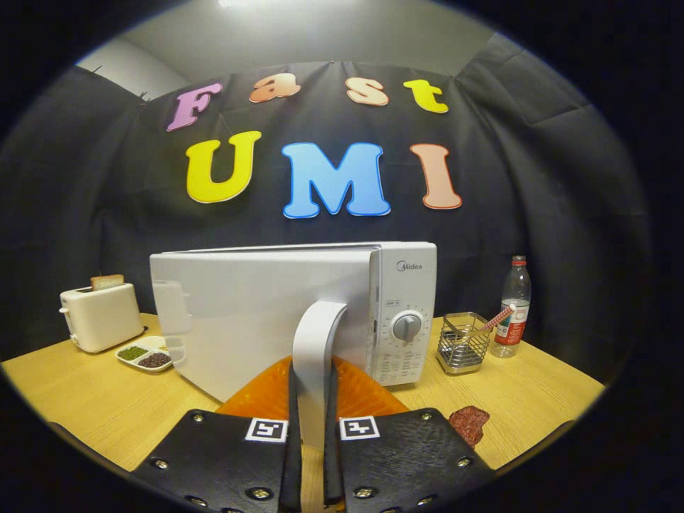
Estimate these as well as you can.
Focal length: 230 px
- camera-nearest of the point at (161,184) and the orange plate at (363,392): the orange plate at (363,392)
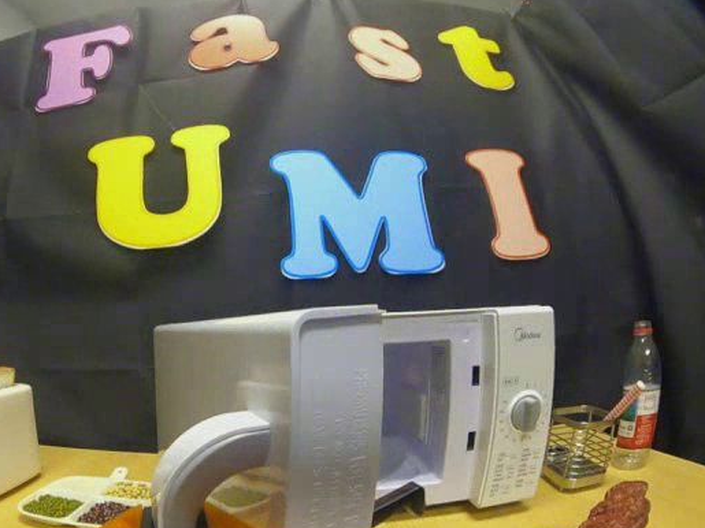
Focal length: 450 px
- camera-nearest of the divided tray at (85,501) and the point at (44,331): the divided tray at (85,501)
